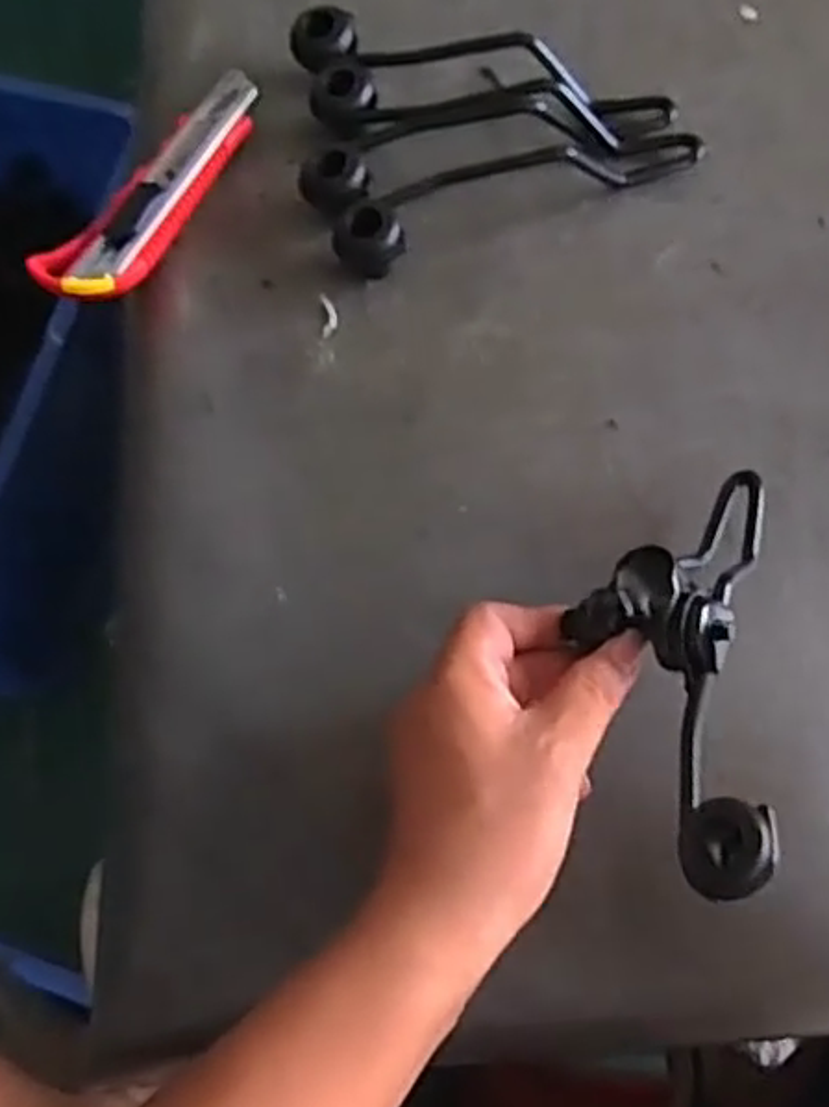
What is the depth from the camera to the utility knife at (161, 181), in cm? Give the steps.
Edge pixels: (44, 291), (257, 91)
True span parallel to the image plane ≈ 14.5 cm
Apparent span = sqrt((257 - 44)^2 + (291 - 91)^2) = 292 px
Focal length ≈ 1070 px
Distance = focal length * true span / apparent span = 1070 * 14.5 / 292 = 53.1 cm
